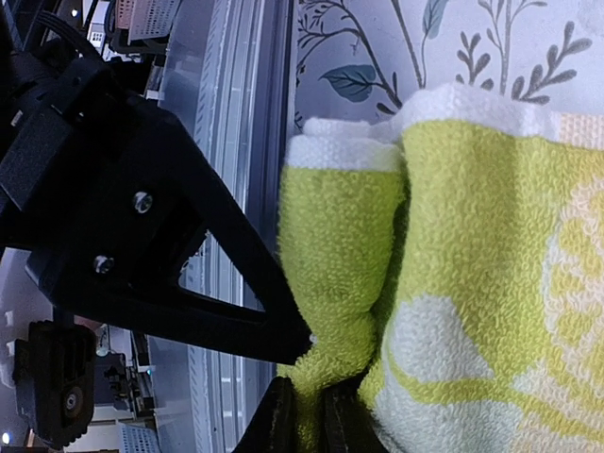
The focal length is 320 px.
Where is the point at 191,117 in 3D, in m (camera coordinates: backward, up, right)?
(-0.305, 0.109, -0.116)

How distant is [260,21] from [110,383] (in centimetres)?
350.8

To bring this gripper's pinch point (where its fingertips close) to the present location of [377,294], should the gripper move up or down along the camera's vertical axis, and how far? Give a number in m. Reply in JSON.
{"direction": "up", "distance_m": 0.034}

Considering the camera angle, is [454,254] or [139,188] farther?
[139,188]

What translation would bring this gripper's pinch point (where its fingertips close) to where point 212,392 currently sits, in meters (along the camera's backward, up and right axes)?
(-0.134, -0.083, -0.074)

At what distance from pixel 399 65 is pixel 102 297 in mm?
113

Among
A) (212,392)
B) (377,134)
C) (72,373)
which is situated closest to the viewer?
(377,134)

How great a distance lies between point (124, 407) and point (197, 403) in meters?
3.260

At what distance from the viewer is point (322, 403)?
0.260ft

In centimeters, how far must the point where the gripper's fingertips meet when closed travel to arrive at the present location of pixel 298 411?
1.5

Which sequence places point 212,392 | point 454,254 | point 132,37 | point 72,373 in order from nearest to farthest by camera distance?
point 454,254, point 72,373, point 212,392, point 132,37

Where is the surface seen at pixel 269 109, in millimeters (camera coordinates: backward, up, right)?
(-182, 68, -20)

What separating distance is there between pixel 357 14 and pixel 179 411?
0.435 m

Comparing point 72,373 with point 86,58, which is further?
point 72,373

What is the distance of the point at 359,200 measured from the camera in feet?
0.222

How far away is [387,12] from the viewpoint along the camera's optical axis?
3.73 inches

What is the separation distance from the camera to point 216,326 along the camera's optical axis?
88mm

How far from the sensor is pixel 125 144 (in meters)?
0.076

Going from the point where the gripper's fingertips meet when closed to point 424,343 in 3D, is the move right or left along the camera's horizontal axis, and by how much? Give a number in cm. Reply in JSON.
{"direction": "right", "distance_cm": 2.3}

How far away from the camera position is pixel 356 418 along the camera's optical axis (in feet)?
0.220

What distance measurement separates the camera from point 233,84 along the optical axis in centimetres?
21.2

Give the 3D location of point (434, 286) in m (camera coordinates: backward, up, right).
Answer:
(-0.057, -0.012, 0.025)

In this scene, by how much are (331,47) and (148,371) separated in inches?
28.86

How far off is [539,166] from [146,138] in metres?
0.093

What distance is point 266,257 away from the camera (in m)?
0.093

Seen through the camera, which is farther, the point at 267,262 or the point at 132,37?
the point at 132,37

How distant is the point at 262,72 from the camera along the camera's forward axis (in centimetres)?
18.2
